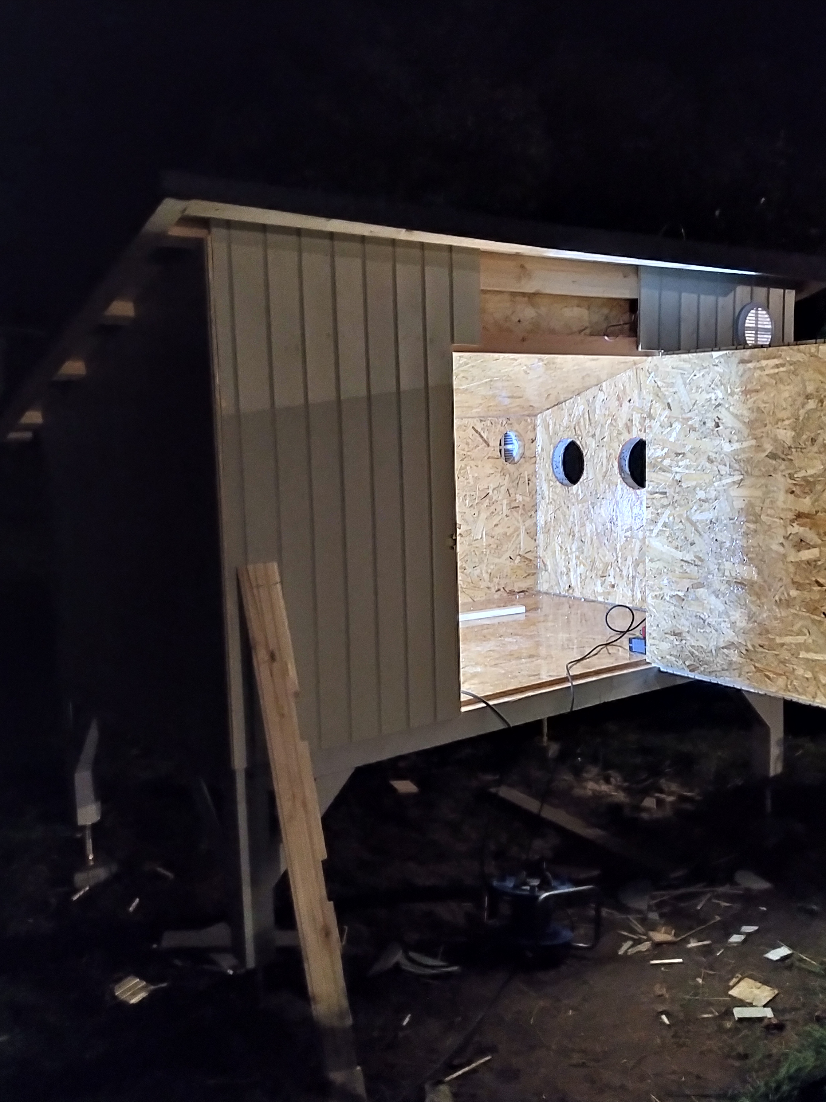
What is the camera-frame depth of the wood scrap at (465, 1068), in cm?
252.3
